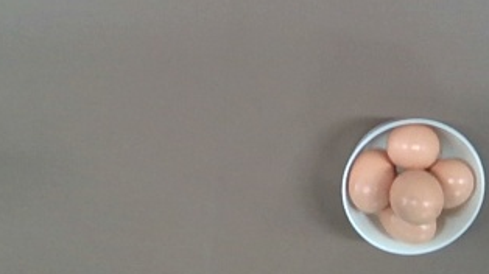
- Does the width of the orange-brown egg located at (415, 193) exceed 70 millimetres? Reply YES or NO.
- NO
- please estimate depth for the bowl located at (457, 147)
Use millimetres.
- 512 millimetres, roughly.
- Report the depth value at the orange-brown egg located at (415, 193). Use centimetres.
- It's about 47.9 centimetres away.
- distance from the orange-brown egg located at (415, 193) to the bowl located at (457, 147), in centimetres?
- Straight line: 6.4 centimetres.
